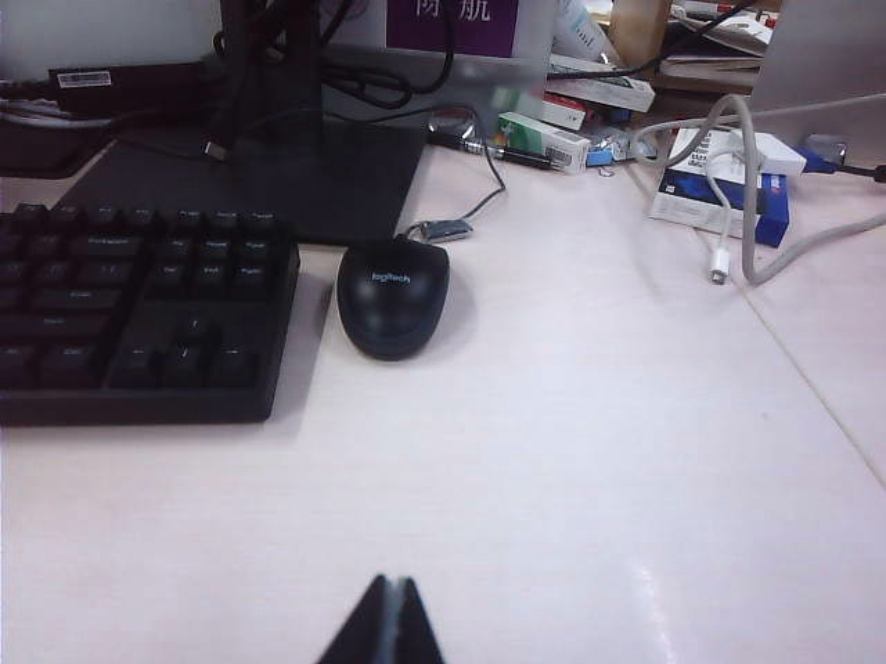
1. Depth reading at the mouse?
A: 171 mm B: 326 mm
B
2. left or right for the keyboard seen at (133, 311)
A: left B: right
A
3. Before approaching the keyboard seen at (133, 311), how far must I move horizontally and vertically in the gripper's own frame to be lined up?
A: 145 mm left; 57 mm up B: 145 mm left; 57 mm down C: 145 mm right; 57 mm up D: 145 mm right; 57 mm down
B
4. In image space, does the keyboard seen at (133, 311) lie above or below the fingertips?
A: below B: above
B
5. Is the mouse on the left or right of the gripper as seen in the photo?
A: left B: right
A
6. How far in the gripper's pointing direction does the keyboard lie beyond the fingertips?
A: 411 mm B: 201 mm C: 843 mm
B
